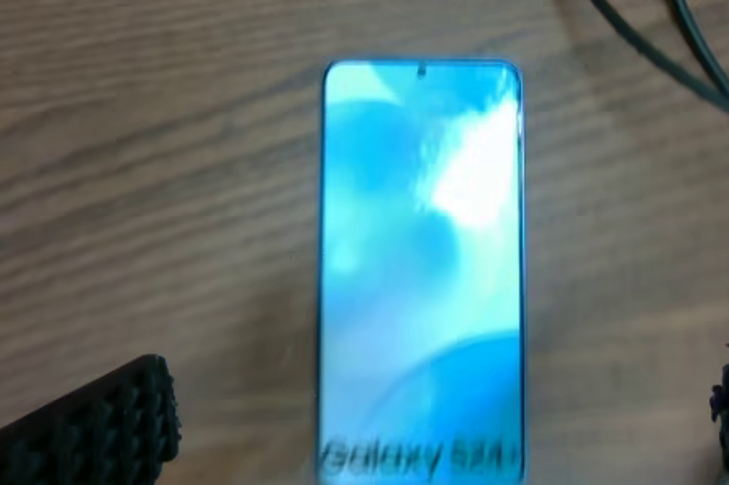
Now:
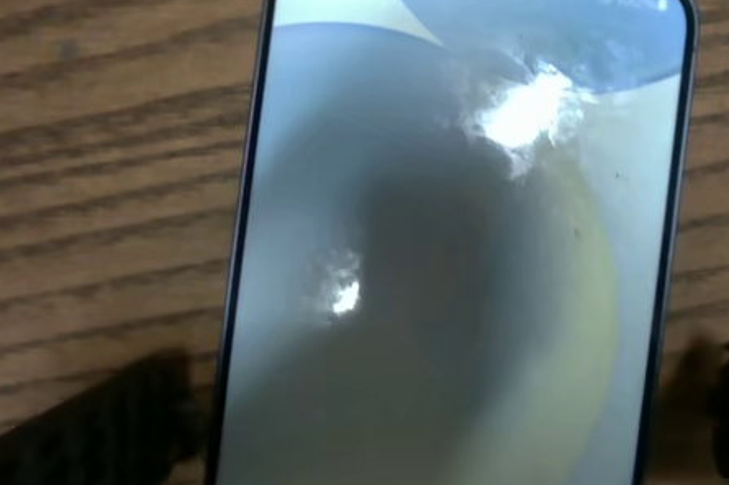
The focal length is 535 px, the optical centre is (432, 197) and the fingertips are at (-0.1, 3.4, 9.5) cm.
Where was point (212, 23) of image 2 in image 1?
[296, 105]
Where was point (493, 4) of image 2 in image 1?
[426, 83]
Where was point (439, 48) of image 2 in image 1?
[403, 108]
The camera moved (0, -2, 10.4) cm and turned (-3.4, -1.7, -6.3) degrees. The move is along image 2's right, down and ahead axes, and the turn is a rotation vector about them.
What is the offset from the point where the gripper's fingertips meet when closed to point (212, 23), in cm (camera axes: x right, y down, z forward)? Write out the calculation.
Match in image 1: (296, 105)
Lens distortion: small
Without the rotation = (296, 105) rotated by (3.4, 1.7, 6.3) degrees = (324, 59)
Shift in x = 324 - 212 = 112 px
Pixels from centre = 324 - 432 = -108 px
Depth = (focal length * move right - pixels from centre * move ahead) / shift = (535 * 0 - (-108) * 10.4) / 112 = (0 - (-1123.2)) / 112 = 1123.2 / 112 = 10.0 cm
Right of the camera = (x - centre x) * depth / focal length = (212 - 432) * 10.0 / 535 = -4.1 cm
Down from the camera = (y - centre y) * depth / focal length = (23 - 197) * 10.0 / 535 = -3.3 cm
Offset = (right, down, depth) - fingertips = (-4.1, -3.3, 10.0) - (-0.1, 3.4, 9.5) = (-4.0, -6.7, 0.5) cm
Between the fingers? no
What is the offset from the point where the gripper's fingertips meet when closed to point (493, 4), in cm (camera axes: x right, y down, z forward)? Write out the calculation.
Match in image 1: (426, 83)
Lens distortion: small
Without the rotation = (426, 83) rotated by (3.4, 1.7, 6.3) degrees = (456, 50)
Shift in y = 50 - 4 = 46 px
Pixels from centre = 50 - 197 = -147 px
Depth = (focal length * move down - pixels from centre * move ahead) / shift = (535 * (-2) - (-147) * 10.4) / 46 = (-1070 - (-1528.8)) / 46 = 458.8 / 46 = 10.0 cm
Right of the camera = (x - centre x) * depth / focal length = (493 - 432) * 10.0 / 535 = 1.1 cm
Down from the camera = (y - centre y) * depth / focal length = (4 - 197) * 10.0 / 535 = -3.6 cm
Offset = (right, down, depth) - fingertips = (1.1, -3.6, 10.0) - (-0.1, 3.4, 9.5) = (1.2, -7.0, 0.5) cm
Between the fingers? no
